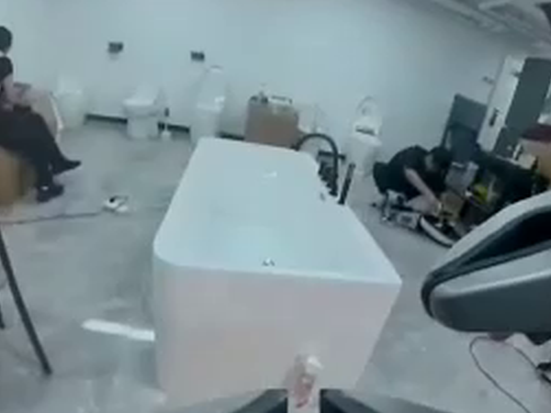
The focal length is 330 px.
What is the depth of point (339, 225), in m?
1.356
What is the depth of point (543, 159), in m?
2.635
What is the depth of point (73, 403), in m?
0.909
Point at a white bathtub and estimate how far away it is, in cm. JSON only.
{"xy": [266, 275], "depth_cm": 88.2}
